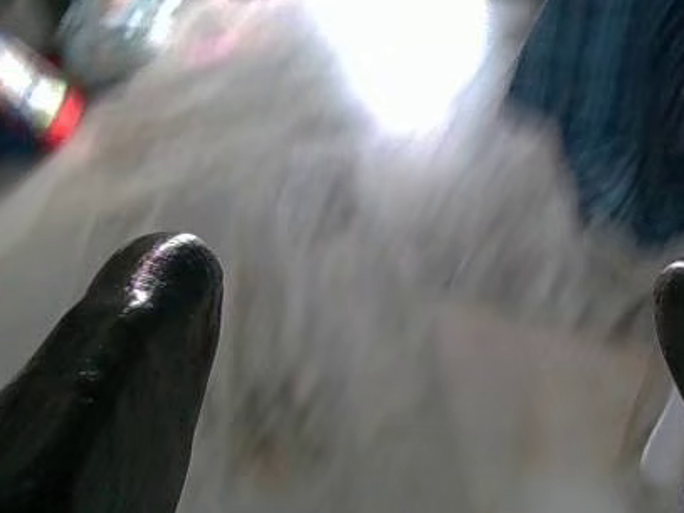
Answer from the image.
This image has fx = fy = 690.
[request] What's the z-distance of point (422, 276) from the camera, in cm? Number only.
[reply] 108.8
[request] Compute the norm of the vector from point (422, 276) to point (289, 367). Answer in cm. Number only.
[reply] 25.4
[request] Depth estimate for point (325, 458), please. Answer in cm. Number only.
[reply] 89.7
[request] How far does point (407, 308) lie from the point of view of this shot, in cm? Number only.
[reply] 104.4
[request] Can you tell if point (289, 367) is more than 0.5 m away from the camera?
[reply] Yep.
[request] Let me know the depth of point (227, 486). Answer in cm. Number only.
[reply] 90.2
